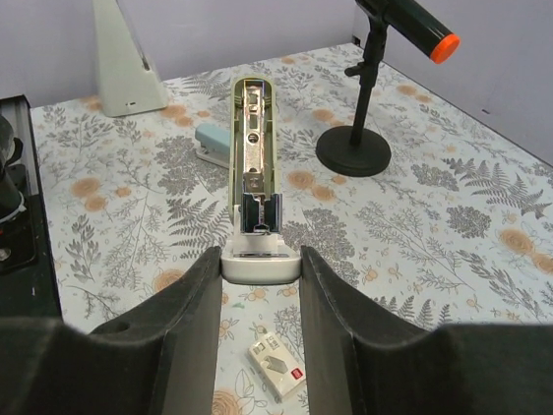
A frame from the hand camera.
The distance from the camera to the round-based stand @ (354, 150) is 58.6 cm.
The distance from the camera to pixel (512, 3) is 61.3 cm.
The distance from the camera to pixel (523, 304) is 42.7 cm.
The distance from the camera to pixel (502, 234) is 49.9 cm.
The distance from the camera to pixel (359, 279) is 44.1 cm.
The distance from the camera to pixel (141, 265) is 44.1 cm.
